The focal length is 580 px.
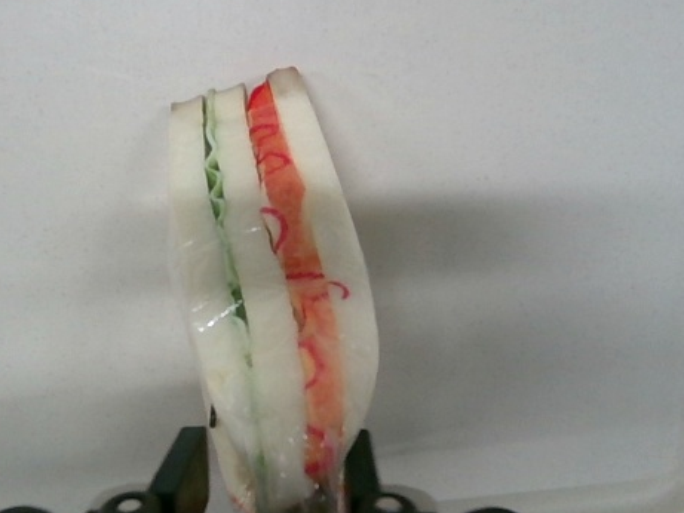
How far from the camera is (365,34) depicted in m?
0.201

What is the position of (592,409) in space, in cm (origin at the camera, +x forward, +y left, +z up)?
(24.8, -10.7, -6.6)

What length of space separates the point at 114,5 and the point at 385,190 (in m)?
0.111

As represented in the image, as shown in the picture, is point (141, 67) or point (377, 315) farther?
point (377, 315)

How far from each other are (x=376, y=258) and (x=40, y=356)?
0.440ft

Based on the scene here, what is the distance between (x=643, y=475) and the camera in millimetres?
260

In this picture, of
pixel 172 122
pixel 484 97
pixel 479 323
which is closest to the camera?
pixel 172 122

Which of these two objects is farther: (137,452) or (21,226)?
(137,452)

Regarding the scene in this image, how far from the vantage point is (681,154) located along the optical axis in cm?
22.4

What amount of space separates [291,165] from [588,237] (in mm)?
128

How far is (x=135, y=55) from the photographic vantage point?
19.4 centimetres

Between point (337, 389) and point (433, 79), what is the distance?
120mm

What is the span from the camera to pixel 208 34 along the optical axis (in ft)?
0.639

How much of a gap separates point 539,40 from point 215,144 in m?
0.121

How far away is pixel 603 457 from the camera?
0.836ft

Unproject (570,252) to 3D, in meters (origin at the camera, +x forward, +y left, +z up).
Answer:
(0.229, -0.089, 0.001)

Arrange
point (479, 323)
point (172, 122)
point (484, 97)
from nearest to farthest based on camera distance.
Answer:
point (172, 122) < point (484, 97) < point (479, 323)

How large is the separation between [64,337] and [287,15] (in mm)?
143

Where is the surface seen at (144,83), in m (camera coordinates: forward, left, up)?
(0.196, 0.068, 0.059)

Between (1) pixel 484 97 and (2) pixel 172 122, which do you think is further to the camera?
(1) pixel 484 97

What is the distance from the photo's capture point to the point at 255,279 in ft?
0.496

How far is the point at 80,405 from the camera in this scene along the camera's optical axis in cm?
22.2

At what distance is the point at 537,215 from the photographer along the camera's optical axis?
0.224 m
